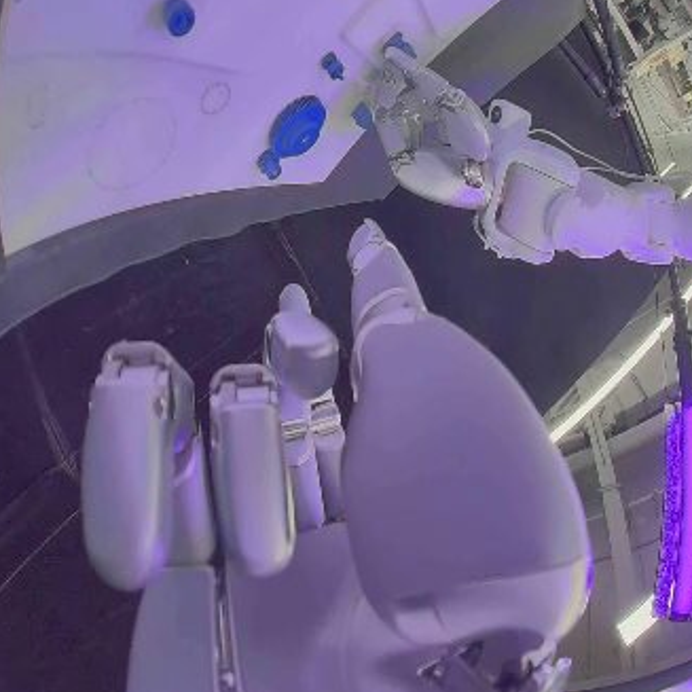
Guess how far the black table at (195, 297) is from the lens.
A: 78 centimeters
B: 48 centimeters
A
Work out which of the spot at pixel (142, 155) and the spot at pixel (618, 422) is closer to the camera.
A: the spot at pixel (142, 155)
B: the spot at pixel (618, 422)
A
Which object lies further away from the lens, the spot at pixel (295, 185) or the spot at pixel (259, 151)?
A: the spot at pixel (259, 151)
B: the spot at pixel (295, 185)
B
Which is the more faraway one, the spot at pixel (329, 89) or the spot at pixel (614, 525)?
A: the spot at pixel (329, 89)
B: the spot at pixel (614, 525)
B
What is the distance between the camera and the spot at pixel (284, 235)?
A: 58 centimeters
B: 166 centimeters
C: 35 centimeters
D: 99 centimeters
D
